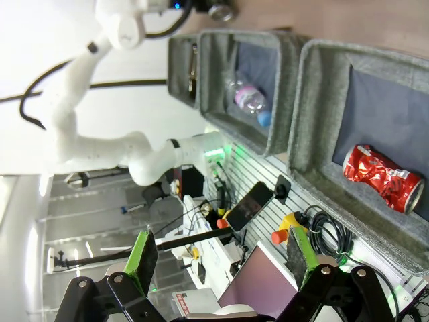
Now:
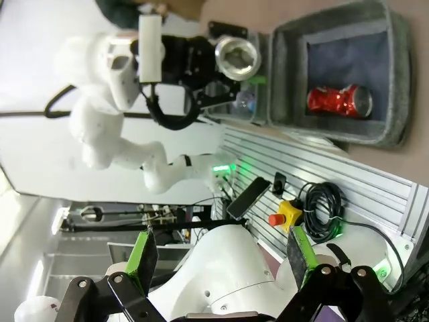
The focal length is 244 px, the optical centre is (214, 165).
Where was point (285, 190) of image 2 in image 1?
[289, 198]
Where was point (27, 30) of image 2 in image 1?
out of view
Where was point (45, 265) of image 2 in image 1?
[38, 232]
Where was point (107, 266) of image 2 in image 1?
[99, 223]
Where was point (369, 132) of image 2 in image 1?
[408, 223]
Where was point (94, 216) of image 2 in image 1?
[81, 182]
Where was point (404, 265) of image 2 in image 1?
[400, 311]
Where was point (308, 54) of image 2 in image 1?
[349, 81]
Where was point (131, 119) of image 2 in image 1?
[108, 89]
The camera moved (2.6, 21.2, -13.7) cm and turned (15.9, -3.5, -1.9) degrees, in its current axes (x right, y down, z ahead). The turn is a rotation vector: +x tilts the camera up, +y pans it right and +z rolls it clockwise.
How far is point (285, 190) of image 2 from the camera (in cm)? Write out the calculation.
In image 1: (289, 198)
Lens distortion: small
Corrected for the turn = (289, 198) rotated by (-15.9, 3.5, 1.9) degrees = (310, 276)
Parallax in y = 276 - 190 = 86 px
Pixels from centre = 276 - 165 = 111 px
Depth = (focal length * move down - pixels from centre * move ahead) / parallax = (244 * 21.2 - 111 * (-13.7)) / 86 = (5172.8 - (-1520.7)) / 86 = 6693.5 / 86 = 77.8 cm
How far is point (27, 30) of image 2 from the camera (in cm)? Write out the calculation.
In image 1: out of view, so can't triangulate
Depth ~ 102.4 cm
